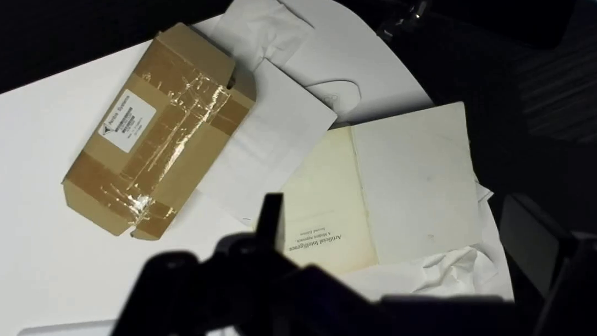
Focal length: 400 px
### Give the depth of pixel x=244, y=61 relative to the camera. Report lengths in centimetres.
about 60.9 centimetres

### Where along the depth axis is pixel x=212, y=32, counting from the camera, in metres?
about 0.605 metres

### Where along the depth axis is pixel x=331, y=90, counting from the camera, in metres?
about 0.629 metres

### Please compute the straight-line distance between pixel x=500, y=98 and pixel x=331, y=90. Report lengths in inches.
about 42.6 inches

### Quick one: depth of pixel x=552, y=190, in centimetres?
about 154.8 centimetres

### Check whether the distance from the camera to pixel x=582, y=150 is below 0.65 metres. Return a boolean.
false

